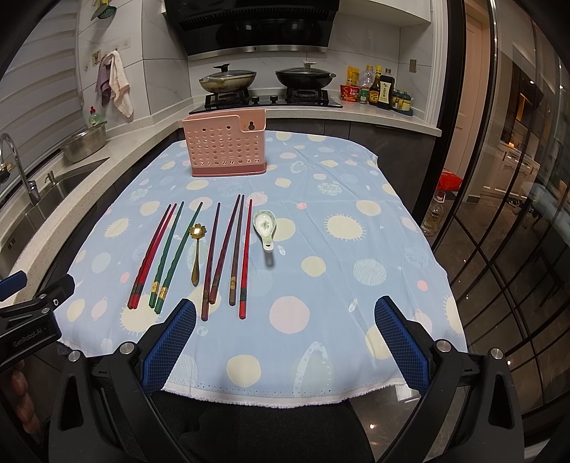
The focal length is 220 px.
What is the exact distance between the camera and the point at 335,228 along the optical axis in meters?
0.35

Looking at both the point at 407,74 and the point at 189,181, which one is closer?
the point at 189,181

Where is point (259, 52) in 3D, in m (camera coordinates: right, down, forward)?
(-0.172, -1.194, 1.026)

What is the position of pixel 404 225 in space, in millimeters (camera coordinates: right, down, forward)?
(218, -25, 368)

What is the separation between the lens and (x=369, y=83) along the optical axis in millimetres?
1086

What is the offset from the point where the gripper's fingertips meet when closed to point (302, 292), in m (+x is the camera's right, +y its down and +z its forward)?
(0.019, 0.029, 0.137)

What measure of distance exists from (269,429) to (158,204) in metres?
0.44

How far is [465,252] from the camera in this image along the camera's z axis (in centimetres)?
131.7

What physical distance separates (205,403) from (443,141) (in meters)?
1.38

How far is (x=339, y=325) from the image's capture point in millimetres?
232

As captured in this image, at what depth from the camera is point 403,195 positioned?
1.15 metres

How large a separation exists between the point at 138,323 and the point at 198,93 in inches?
60.45

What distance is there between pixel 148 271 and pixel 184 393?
189 mm

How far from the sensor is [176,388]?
0.551 ft

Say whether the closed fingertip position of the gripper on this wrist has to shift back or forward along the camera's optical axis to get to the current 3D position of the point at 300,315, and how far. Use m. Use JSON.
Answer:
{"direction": "forward", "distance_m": 0.113}

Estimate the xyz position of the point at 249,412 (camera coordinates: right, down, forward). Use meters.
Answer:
(-0.036, 0.167, 0.162)

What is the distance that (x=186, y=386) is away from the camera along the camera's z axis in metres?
0.17

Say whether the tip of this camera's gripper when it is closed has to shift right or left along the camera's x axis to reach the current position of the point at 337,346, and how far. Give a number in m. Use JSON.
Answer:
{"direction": "right", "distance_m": 0.053}

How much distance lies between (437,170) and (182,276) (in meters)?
1.35

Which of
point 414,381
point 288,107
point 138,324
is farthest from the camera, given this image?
point 288,107

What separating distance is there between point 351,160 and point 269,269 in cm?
42.4

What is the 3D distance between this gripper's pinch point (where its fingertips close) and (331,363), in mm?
124

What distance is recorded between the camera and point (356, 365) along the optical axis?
0.20 metres

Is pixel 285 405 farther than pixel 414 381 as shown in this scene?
Yes

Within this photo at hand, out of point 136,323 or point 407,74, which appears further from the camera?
point 407,74

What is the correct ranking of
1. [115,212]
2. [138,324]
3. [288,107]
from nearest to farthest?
[138,324] → [115,212] → [288,107]

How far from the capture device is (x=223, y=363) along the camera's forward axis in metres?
0.20
